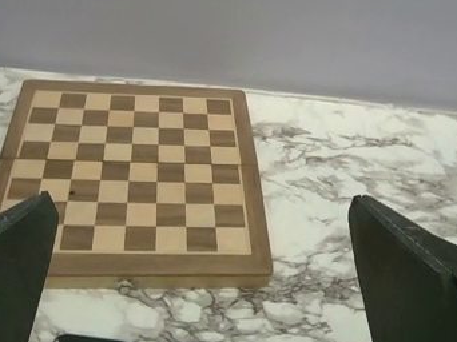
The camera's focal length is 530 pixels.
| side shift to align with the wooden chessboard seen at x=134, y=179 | 9.2 cm to the left |
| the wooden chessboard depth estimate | 57.5 cm |
